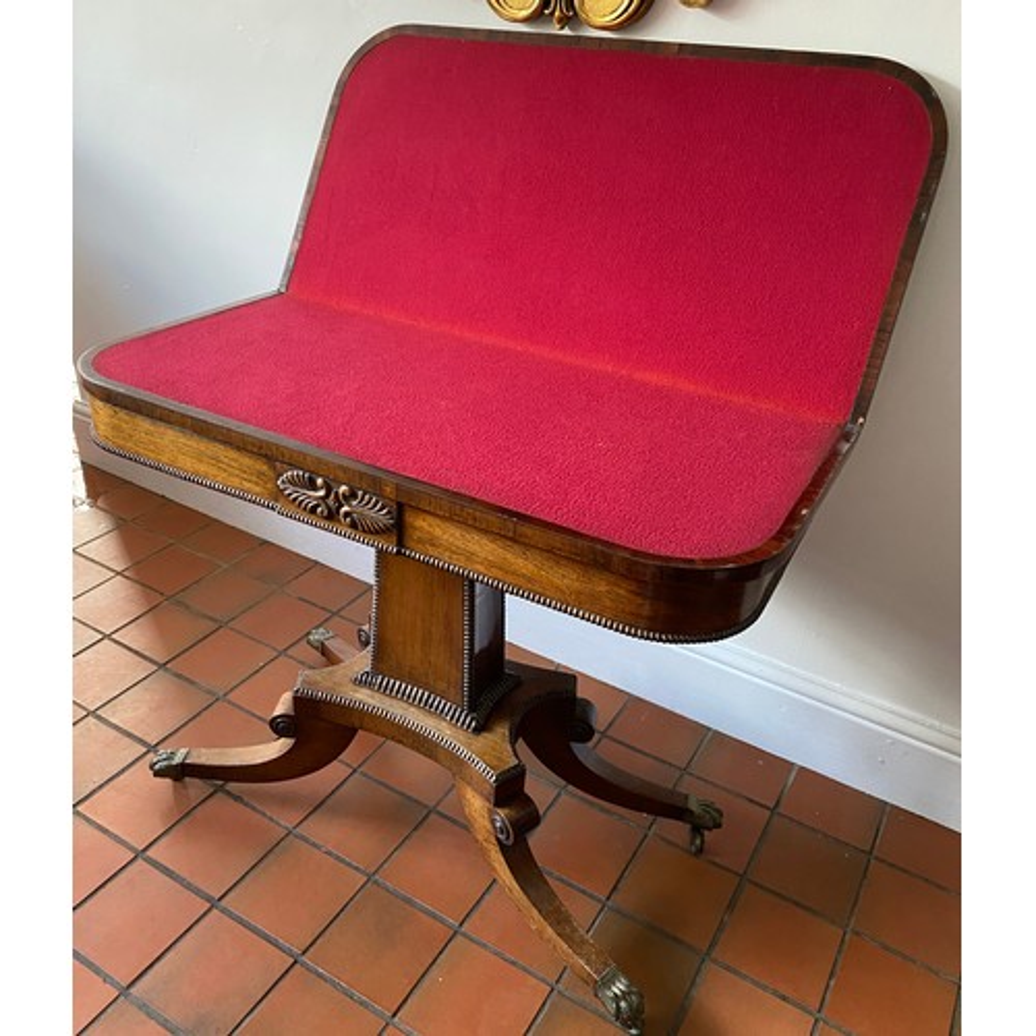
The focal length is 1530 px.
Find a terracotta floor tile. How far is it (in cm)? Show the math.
Location: (212, 976)
Edges: (150, 1003), (278, 950)
Size in pixels = sqrt((278 - 150)**2 + (1003 - 950)**2) = 139 px
Real size ~ 18.0 cm
Depth = focal length * real size / size in pixels = 1530 * 18.0 / 139 = 198.1 cm
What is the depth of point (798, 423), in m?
1.805
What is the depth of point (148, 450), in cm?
179.7
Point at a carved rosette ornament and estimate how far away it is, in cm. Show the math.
Location: (336, 502)
Edges: (278, 479), (394, 525)
Size in pixels = sqrt((394 - 278)**2 + (525 - 479)**2) = 125 px
Real size ~ 13.6 cm
Depth = focal length * real size / size in pixels = 1530 * 13.6 / 125 = 166.5 cm
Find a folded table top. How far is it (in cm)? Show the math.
Location: (579, 284)
Edges: (81, 365), (921, 228)
Size in pixels = sqrt((921 - 81)**2 + (365 - 228)**2) = 851 px
Real size ~ 104.2 cm
Depth = focal length * real size / size in pixels = 1530 * 104.2 / 851 = 187.3 cm
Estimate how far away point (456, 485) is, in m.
1.607
